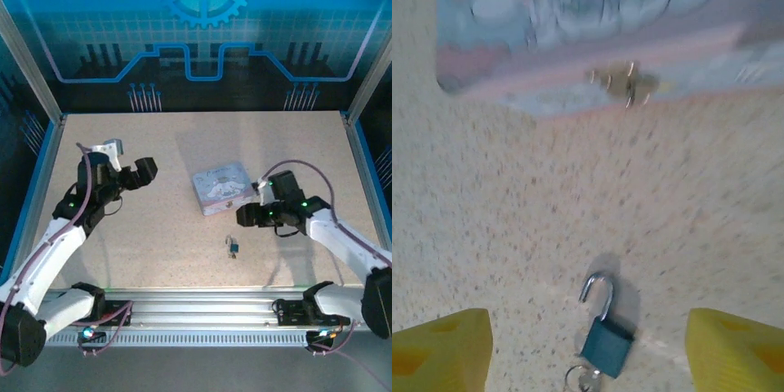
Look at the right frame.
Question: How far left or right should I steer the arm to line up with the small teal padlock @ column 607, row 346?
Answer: Estimate: 1.2 centimeters to the right.

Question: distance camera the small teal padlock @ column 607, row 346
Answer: About 19.3 centimeters.

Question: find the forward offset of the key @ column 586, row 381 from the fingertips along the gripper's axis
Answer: About 7.0 centimeters, forward only.

